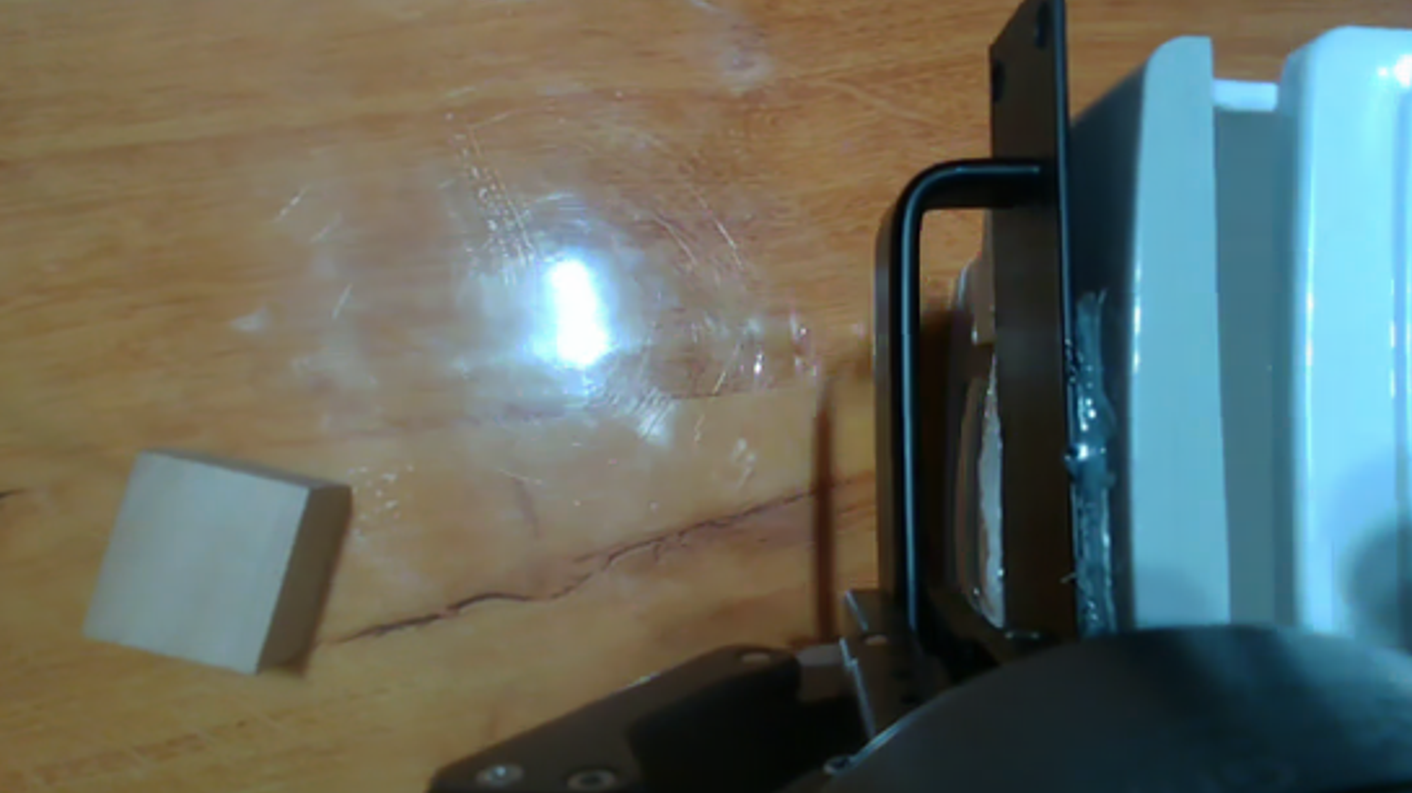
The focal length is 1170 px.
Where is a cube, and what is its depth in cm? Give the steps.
Position in the image: (229, 529)
Opposite edges: (112, 537), (324, 586)
Size in the image = sqrt((324 - 112)^2 + (586 - 537)^2) = 218 px
Actual size ≈ 6.0 cm
Distance from the camera = focal length * actual size / size in the image = 1170 * 6.0 / 218 = 32.2 cm
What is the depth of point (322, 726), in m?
0.35
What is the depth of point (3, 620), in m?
0.35
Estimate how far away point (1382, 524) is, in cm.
18.2
